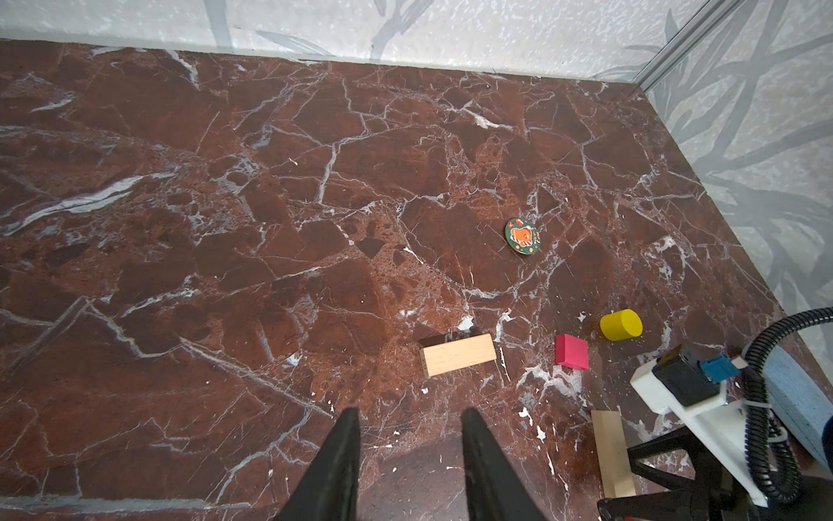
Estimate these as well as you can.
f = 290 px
Am I, at my fingertips, closer than 64 cm to the round badge at (522, 234)?
Answer:
Yes
Determine the left-right offset of the magenta cube at (571, 348) from the fingertips. Tell me briefly.
Answer:
Maybe 17.6 cm to the right.
need to line the fingers up with the yellow cylinder at (620, 324), which way, left or right? Tell me briefly.
Answer:
I'm going with right.
If the end effector travels 8.4 cm straight along where it's pointed, does it stop short of the magenta cube at (571, 348)?
Answer:
Yes
how far forward along the gripper's axis is the yellow cylinder at (620, 324) relative to the finger tips
Tell me briefly.
Answer:
Around 20.7 cm to go.
